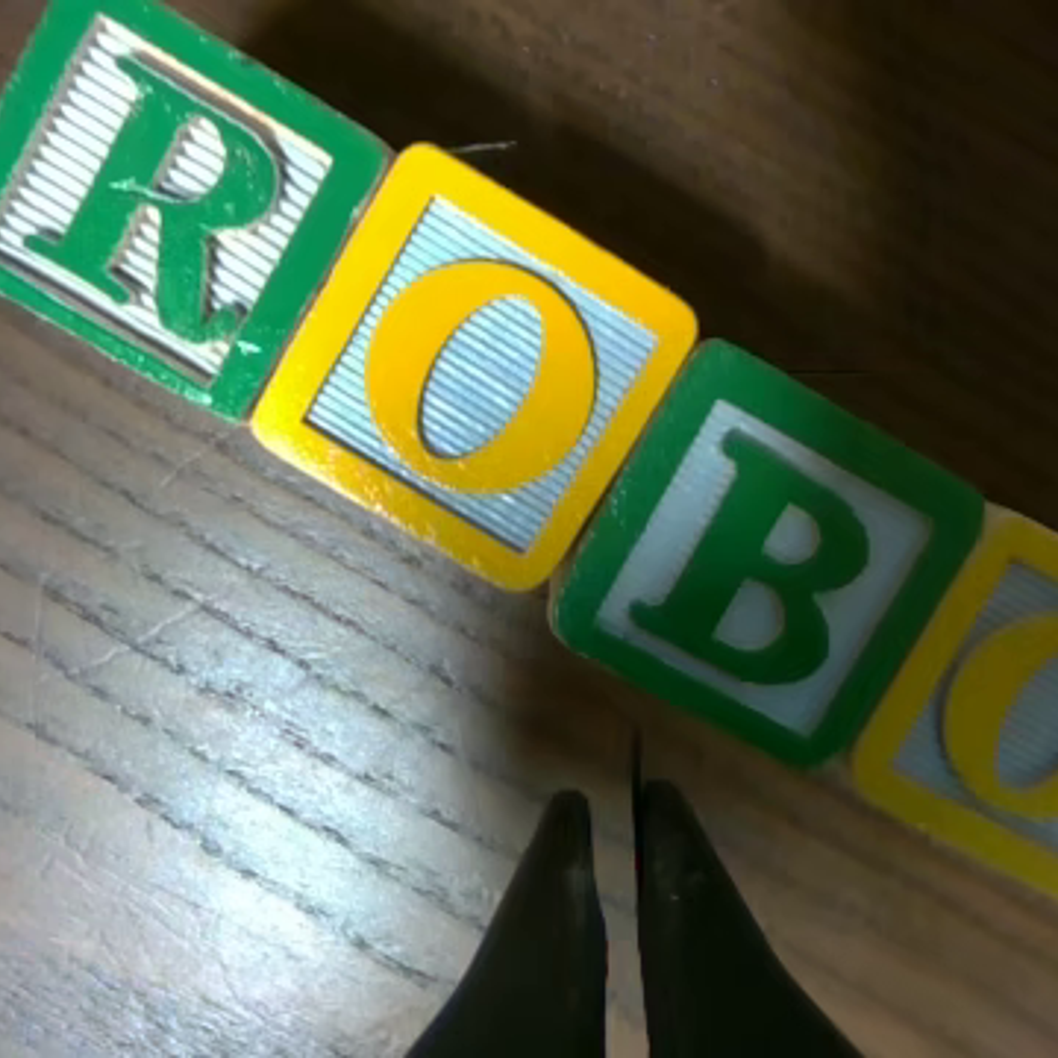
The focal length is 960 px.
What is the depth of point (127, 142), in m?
0.079
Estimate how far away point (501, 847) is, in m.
0.120
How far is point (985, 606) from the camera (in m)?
0.086
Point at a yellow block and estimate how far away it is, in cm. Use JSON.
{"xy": [454, 245], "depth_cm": 8.1}
